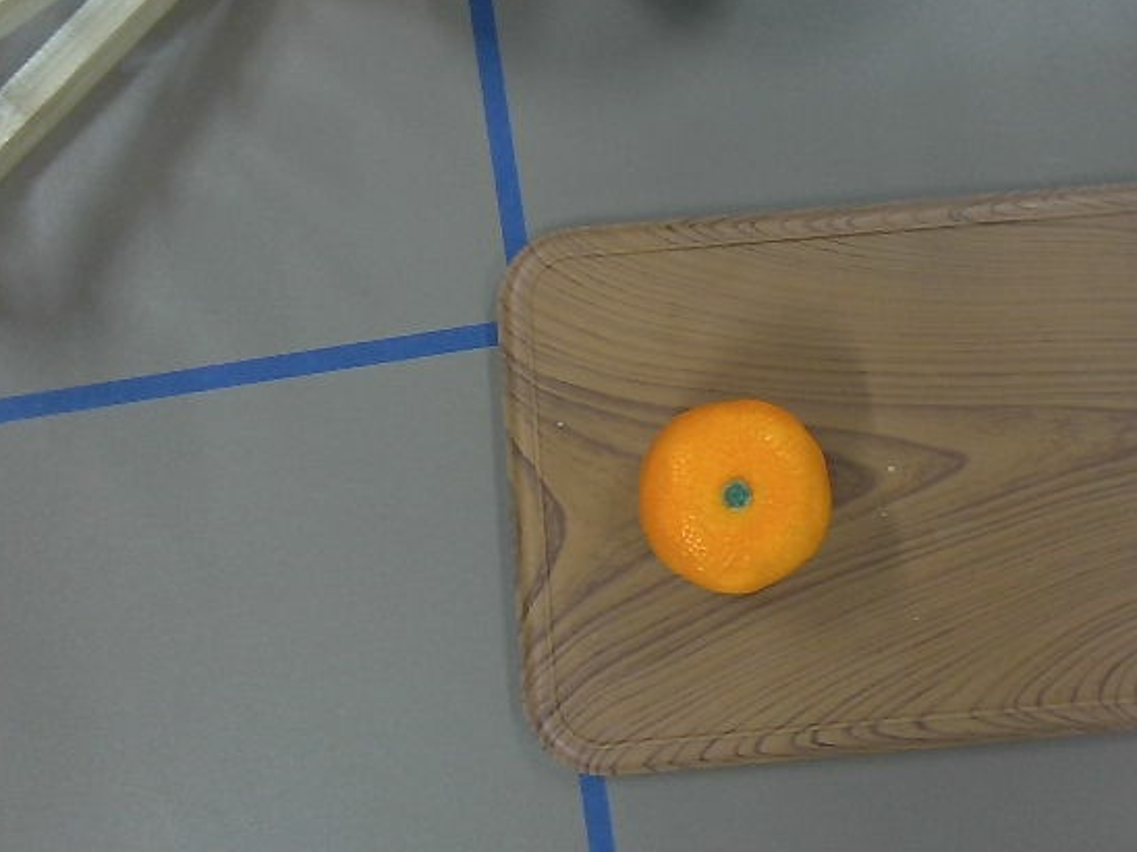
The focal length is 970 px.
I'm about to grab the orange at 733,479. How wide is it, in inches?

2.6 inches

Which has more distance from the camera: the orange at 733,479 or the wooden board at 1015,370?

The wooden board

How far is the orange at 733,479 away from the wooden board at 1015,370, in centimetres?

13.9 centimetres

